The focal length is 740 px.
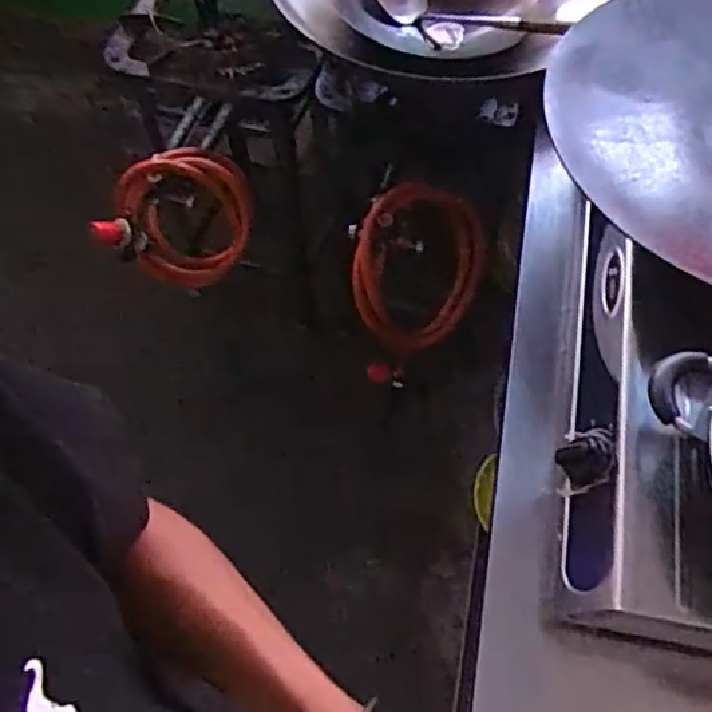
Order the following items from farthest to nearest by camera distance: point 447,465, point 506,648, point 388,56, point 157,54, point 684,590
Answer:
point 447,465
point 157,54
point 388,56
point 506,648
point 684,590

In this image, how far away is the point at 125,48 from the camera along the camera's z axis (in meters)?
1.362

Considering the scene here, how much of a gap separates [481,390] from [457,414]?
0.229 feet

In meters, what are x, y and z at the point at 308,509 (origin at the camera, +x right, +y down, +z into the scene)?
(-0.101, 0.325, 1.579)

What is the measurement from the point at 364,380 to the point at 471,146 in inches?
21.14

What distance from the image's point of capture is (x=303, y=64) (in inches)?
51.01

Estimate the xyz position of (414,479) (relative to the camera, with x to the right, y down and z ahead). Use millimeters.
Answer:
(121, 257, 1542)

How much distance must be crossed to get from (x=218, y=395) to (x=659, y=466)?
3.611ft

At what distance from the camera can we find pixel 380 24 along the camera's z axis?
4.183ft

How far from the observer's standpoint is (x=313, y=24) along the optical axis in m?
1.215

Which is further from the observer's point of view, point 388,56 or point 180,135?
point 180,135

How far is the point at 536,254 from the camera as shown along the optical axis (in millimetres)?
991

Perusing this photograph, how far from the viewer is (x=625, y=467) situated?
732 mm

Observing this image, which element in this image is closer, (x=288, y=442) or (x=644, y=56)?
(x=644, y=56)

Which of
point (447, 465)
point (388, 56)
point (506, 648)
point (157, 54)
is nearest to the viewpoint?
point (506, 648)

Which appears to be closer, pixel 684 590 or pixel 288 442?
pixel 684 590

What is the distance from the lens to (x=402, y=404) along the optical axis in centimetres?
155.6

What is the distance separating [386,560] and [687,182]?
999 mm

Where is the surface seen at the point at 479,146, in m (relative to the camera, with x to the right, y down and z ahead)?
(0.255, -0.431, 1.530)

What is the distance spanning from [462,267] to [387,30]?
42.6 cm

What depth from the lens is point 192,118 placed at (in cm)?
136.9

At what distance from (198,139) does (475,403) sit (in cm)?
73.9

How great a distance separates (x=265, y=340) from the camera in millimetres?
1651
